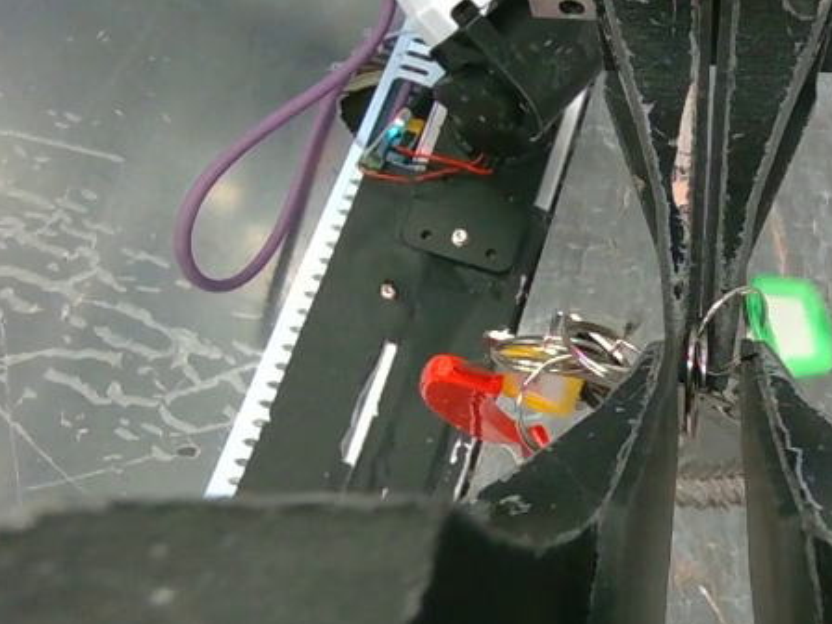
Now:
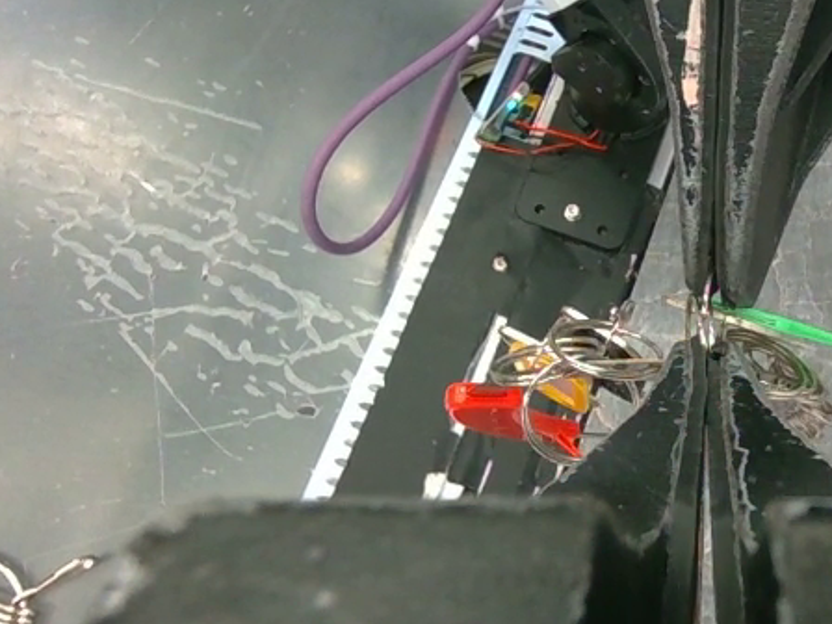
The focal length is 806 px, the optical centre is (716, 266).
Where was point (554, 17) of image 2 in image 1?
[433, 51]
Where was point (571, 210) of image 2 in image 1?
[458, 235]
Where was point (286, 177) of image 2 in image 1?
[154, 210]
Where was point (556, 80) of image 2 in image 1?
[438, 107]
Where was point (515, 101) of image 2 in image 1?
[397, 127]
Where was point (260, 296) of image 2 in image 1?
[130, 335]
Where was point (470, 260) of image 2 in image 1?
[356, 289]
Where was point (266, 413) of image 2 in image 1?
[141, 456]
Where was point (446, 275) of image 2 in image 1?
[332, 305]
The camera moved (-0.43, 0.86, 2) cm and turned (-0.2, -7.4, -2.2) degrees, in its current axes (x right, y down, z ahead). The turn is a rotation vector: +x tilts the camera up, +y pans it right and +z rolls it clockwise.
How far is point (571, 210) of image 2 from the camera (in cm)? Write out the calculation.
Match in image 1: (458, 235)
Lens distortion: small
Corrected for the turn = (458, 235) rotated by (0.2, 7.4, 2.2) degrees = (570, 226)
Parallax in y = 226 − 210 = 16 px
Pixels from centre = 226 − 266 = -40 px
Depth = (focal length × move down − pixels from centre × move ahead) / parallax = (806 × 0.86 − (-40) × 2) / 16 = (693.16 − (-80)) / 16 = 773.16 / 16 = 48.3 cm
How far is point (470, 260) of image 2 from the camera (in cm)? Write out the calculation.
Match in image 1: (356, 289)
Lens distortion: small
Corrected for the turn = (356, 289) rotated by (0.2, 7.4, 2.2) degrees = (474, 274)
Parallax in y = 274 − 260 = 14 px
Pixels from centre = 274 − 266 = 8 px
Depth = (focal length × move down − pixels from centre × move ahead) / parallax = (806 × 0.86 − 8 × 2) / 14 = (693.16 − 16) / 14 = 677.16 / 14 = 48.4 cm
